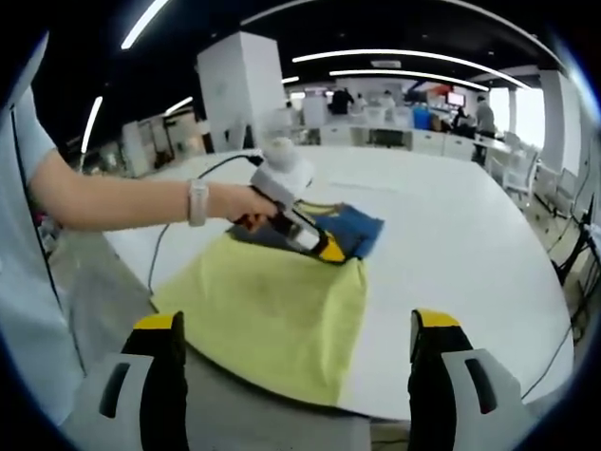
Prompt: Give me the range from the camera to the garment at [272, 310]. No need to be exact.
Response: about 28 cm

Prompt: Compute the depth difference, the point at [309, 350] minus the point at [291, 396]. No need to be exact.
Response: about 5 cm

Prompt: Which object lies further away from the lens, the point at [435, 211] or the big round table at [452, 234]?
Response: the point at [435, 211]

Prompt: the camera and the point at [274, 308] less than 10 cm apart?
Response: no

